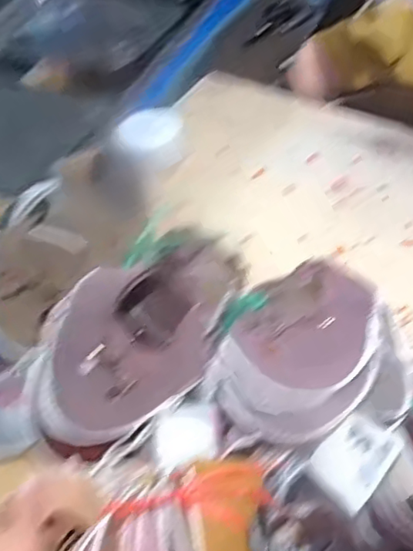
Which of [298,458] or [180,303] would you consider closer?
[298,458]

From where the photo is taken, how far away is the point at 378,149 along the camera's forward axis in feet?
3.280

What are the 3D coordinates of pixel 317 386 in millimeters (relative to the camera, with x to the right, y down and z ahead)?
(108, 109, 538)

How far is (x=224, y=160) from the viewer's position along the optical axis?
3.478 feet

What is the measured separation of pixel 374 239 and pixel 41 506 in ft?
1.928

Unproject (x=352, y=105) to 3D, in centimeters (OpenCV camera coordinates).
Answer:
(28.4, -31.0, 113.0)

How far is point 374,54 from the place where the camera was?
1.246 meters

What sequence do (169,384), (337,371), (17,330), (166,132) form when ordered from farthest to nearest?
(166,132) > (17,330) > (169,384) > (337,371)

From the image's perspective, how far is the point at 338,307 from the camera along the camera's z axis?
615mm

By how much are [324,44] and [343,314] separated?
80.0 centimetres

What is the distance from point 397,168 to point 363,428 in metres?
0.575

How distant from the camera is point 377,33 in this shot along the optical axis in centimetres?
123.5

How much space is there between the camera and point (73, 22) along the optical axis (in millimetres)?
1572

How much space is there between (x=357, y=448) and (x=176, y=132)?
0.681 metres

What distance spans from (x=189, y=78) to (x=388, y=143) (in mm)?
526

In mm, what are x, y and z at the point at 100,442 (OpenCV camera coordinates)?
(-115, 189, 637)

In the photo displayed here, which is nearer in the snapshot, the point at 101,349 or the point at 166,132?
the point at 101,349

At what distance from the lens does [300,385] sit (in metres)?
0.537

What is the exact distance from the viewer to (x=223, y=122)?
3.685 feet

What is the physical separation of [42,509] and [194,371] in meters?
0.218

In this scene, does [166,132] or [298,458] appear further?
[166,132]

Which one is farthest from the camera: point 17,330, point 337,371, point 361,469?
point 17,330

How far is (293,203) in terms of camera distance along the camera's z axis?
3.064 ft
